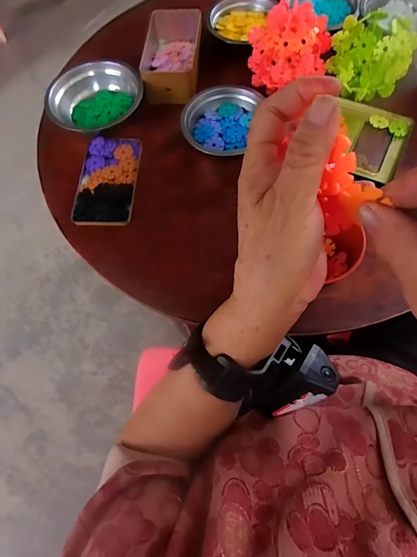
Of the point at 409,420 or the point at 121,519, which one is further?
the point at 409,420

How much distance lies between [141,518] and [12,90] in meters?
1.637

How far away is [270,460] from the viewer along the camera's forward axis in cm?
22.5

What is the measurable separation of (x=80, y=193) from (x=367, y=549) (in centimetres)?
53.2

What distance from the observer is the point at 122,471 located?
0.757ft

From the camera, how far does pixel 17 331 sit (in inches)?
39.19

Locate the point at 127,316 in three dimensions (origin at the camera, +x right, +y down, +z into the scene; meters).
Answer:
(-0.252, 0.120, 1.001)

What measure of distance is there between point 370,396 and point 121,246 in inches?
14.60

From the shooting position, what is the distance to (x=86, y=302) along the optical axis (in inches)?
40.40

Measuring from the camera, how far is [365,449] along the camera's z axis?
22.2 centimetres

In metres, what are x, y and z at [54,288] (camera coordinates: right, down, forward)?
(-0.492, 0.034, 1.034)

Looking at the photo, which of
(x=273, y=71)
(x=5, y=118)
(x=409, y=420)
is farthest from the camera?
(x=5, y=118)

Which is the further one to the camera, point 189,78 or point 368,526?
point 189,78

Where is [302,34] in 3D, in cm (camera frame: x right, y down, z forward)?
(13.7, -35.3, 48.3)

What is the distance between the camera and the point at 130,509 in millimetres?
208

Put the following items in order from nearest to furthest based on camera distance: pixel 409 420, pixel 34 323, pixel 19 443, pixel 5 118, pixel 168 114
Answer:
pixel 409 420, pixel 168 114, pixel 19 443, pixel 34 323, pixel 5 118

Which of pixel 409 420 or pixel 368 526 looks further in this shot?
pixel 409 420

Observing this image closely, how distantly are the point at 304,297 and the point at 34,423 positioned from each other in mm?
982

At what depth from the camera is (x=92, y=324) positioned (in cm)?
98.8

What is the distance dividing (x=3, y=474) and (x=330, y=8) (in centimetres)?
128.6

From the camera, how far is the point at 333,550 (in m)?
0.167

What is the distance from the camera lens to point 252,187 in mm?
186

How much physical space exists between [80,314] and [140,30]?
2.441ft
